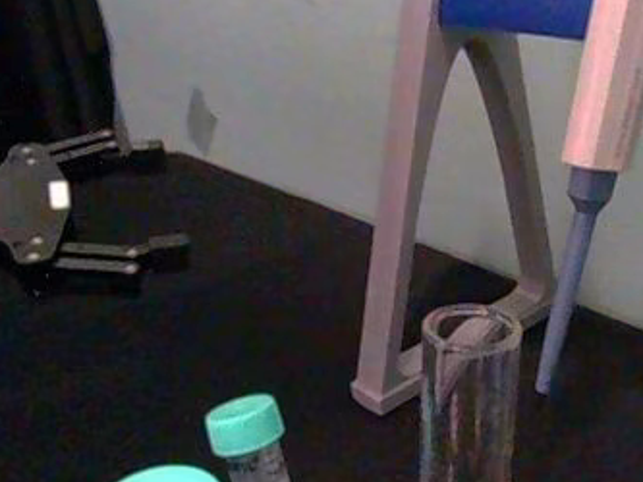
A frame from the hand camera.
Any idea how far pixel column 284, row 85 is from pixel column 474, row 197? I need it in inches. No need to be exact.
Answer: My estimate is 9 inches.
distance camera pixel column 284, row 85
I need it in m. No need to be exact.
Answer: Looks like 0.72 meters.
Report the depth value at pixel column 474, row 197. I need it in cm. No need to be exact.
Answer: It's about 56 centimeters away.
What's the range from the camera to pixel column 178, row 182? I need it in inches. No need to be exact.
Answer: 32 inches.
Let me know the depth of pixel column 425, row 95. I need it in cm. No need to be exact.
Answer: Roughly 37 centimeters.
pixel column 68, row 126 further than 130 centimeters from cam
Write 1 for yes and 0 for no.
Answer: 0
